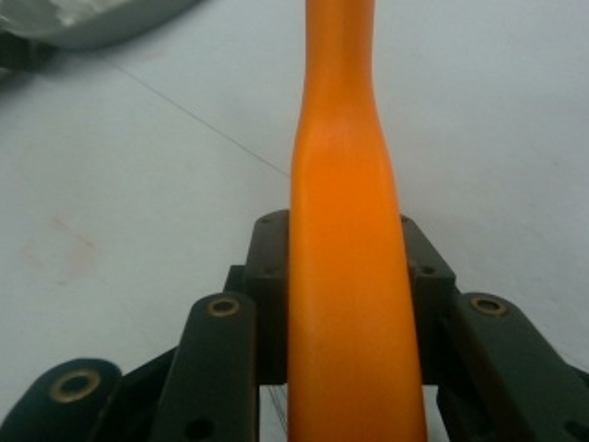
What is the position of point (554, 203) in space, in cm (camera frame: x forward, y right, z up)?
(14.4, 9.4, 0.6)

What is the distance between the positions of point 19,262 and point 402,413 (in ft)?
0.713

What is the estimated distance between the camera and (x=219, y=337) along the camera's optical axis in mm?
64

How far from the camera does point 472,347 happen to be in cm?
6.3

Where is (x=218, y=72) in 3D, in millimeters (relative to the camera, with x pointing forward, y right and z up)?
(235, -45, 87)

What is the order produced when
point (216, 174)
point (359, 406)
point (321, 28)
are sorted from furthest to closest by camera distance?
1. point (216, 174)
2. point (321, 28)
3. point (359, 406)

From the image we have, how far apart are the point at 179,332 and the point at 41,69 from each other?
0.835 ft

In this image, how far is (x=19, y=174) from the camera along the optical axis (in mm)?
246

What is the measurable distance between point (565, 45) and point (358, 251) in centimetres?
16.7

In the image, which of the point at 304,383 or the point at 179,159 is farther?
the point at 179,159

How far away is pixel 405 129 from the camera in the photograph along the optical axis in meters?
0.177

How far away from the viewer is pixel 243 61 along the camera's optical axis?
0.233m

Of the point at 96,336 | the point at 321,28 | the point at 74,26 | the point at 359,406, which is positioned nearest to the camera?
the point at 359,406

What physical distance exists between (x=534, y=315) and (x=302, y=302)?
0.095m

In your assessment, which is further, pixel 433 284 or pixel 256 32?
pixel 256 32

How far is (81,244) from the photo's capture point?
20.3cm

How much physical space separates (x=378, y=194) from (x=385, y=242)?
0.011 m

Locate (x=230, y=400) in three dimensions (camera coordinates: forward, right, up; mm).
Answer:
(51, -8, -23)

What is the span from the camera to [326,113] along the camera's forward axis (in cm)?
9.4

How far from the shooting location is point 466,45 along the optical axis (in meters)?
0.190

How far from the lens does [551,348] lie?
6.0cm

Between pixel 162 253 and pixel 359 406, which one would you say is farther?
pixel 162 253

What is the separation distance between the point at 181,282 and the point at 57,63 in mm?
227
